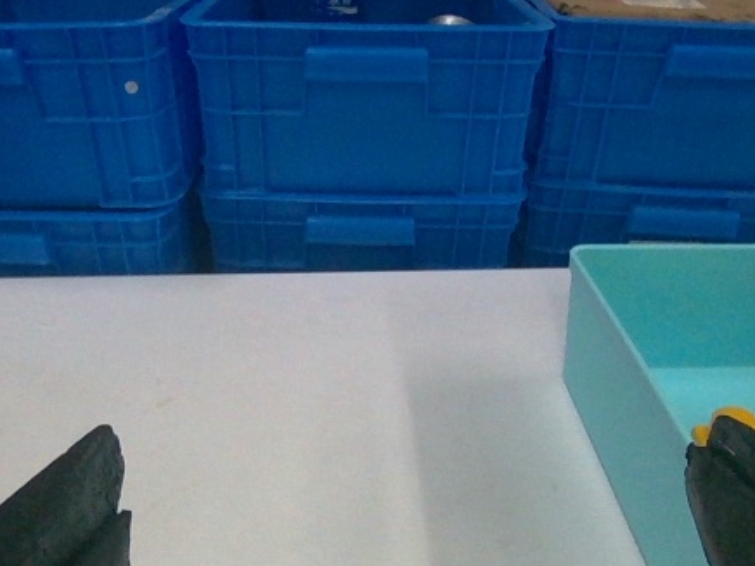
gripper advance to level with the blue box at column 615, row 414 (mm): 227
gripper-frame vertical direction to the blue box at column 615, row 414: down
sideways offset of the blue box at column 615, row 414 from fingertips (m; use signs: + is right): +0.140
